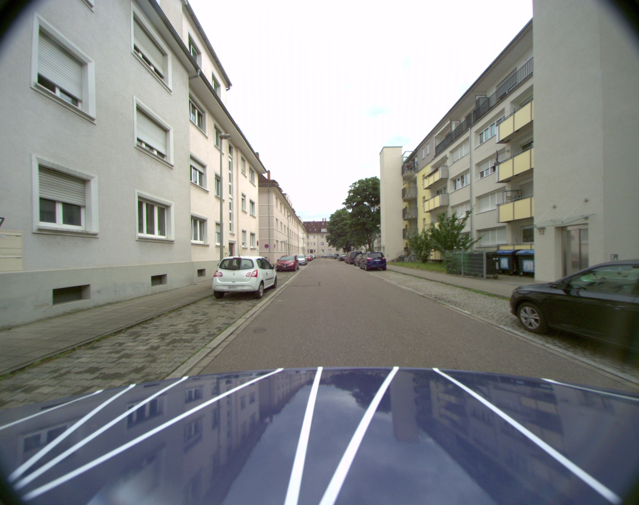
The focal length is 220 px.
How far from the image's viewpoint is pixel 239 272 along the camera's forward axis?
7.55m

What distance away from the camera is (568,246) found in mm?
8534

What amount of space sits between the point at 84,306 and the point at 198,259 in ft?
20.4

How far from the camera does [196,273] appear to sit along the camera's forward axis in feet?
37.9

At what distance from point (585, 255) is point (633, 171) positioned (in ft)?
9.25

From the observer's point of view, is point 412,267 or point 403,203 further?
point 403,203

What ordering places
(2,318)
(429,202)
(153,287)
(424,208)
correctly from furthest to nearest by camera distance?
(424,208), (429,202), (153,287), (2,318)

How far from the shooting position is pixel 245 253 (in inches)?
750

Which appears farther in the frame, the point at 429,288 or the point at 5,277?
the point at 429,288

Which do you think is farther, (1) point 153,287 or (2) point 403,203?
(2) point 403,203

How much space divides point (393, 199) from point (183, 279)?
2811cm

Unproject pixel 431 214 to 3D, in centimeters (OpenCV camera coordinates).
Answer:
(1301, -482, 2646)

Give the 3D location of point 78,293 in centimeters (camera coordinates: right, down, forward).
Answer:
(-623, 98, 578)

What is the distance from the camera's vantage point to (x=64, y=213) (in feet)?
19.0

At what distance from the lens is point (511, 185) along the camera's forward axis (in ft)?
50.1

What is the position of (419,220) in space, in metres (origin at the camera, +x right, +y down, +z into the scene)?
(13.02, -4.54, 29.52)

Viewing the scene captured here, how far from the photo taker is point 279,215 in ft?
107

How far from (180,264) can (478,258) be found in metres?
14.2

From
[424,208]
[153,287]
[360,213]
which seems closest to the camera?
[153,287]

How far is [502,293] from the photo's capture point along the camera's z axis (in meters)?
8.05

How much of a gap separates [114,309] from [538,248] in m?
15.2

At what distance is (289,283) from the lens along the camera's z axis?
12650 mm

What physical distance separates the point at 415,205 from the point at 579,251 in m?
25.5
